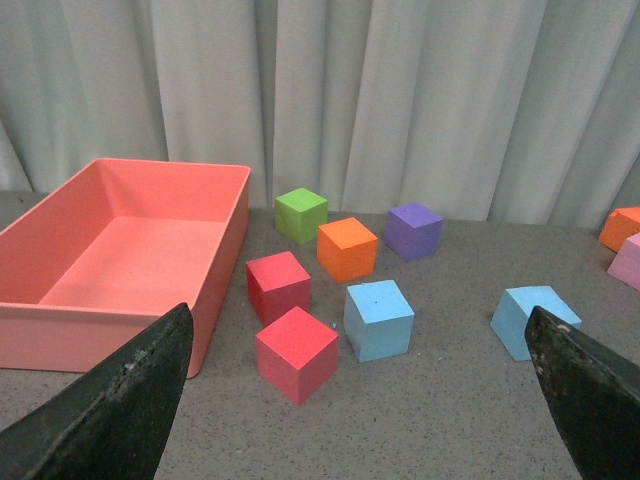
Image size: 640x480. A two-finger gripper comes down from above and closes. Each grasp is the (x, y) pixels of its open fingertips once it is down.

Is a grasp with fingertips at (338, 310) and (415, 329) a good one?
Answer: Yes

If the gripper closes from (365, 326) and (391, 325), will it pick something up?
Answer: No

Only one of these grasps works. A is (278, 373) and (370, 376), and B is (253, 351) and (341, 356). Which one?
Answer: B

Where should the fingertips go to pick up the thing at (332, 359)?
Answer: [[252, 359], [341, 358]]

